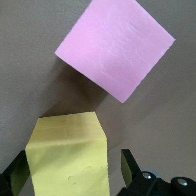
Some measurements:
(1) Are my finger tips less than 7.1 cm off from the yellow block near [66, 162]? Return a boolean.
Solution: true
